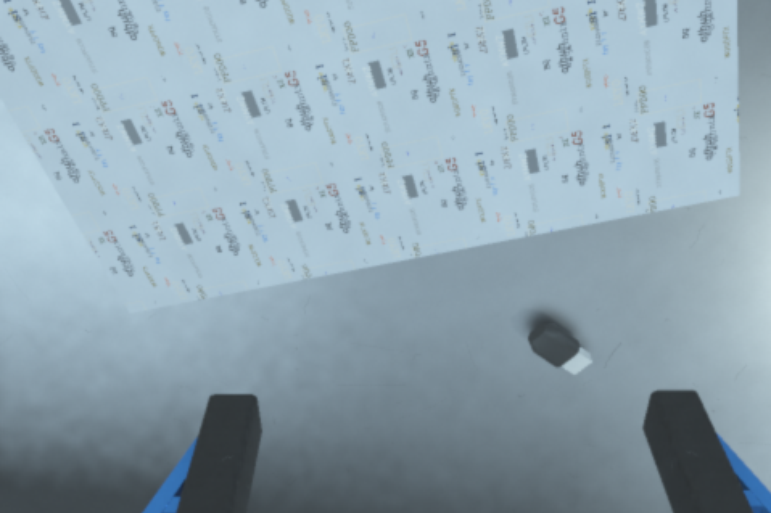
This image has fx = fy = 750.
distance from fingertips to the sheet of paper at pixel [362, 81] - 19.4cm
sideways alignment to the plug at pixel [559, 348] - 6.9cm to the right
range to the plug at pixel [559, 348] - 37.4cm
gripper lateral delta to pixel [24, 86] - 16.4cm to the left
